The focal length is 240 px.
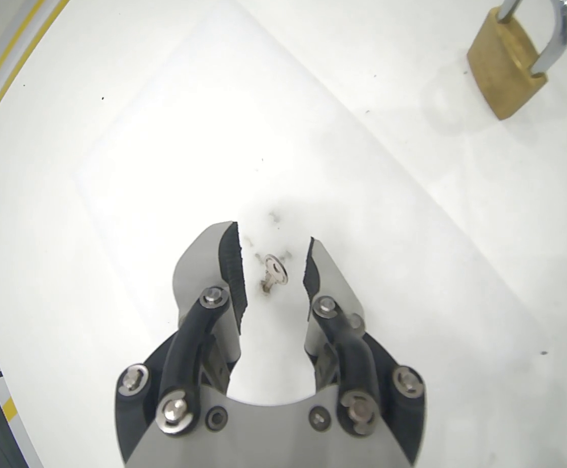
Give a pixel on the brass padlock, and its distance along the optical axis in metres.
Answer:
(515, 63), 0.108 metres

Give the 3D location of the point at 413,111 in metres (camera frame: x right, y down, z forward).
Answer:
(0.077, -0.072, 0.146)

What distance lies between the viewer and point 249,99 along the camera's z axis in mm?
175

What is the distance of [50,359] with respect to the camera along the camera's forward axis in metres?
0.21

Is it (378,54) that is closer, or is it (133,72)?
(378,54)

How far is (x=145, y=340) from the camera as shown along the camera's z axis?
7.13 inches

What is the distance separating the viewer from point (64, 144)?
22.8 centimetres

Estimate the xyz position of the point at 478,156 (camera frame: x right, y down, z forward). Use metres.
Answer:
(0.108, -0.043, 0.134)

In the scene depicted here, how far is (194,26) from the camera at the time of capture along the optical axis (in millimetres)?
196

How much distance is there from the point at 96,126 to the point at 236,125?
0.15m

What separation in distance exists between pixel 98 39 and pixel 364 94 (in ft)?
0.89

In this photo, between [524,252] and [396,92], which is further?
[396,92]

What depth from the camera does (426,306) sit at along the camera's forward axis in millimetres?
133

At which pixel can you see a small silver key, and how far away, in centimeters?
(275,271), 15.7 centimeters

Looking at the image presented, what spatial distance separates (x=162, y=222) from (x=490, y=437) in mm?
251

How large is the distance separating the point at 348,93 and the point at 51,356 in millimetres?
347

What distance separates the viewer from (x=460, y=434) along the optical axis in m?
0.12

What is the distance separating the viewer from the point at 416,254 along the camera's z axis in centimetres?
13.7

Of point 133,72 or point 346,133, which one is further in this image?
point 133,72
